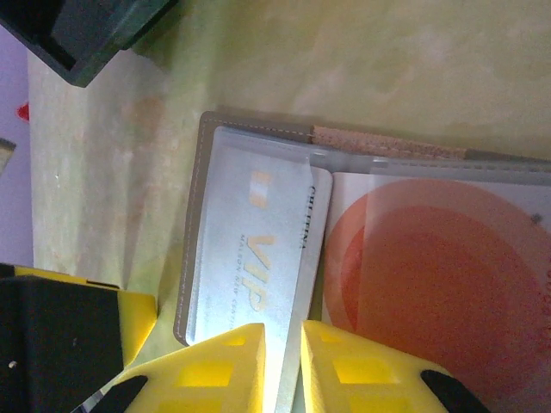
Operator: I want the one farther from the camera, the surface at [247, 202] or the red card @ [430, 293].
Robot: the surface at [247, 202]
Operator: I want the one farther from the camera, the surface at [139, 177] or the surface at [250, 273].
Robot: the surface at [139, 177]
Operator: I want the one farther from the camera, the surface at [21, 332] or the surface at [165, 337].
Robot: the surface at [165, 337]
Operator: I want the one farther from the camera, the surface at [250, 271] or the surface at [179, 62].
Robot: the surface at [179, 62]
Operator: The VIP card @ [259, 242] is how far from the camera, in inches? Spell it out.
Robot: five inches
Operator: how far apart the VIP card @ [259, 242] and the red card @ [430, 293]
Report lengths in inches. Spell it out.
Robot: two inches
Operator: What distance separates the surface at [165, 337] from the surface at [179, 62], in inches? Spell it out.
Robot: six inches
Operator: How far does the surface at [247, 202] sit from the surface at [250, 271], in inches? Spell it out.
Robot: one inch
